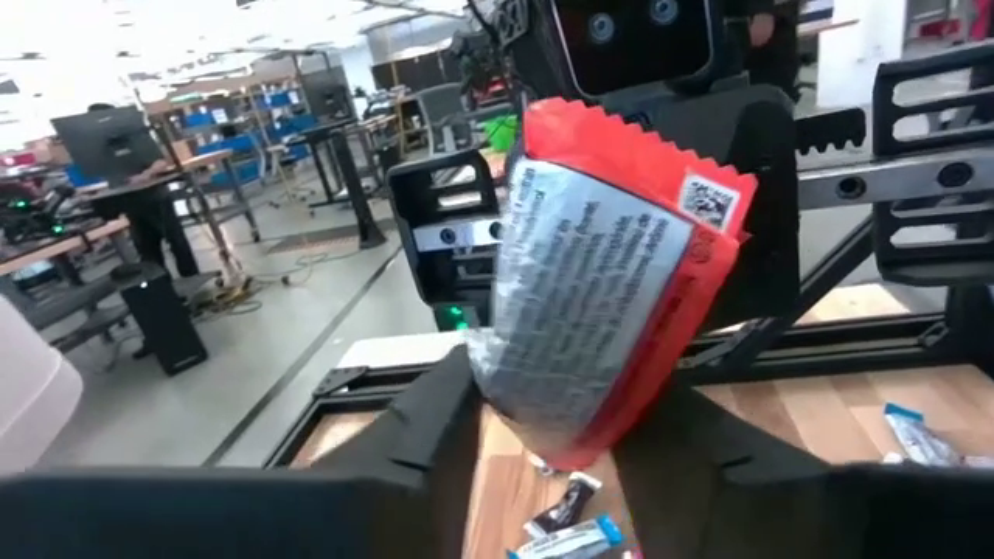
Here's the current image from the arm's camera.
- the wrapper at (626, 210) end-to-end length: 52 millimetres
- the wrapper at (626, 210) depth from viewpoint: 66 millimetres
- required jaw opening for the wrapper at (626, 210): 30 millimetres
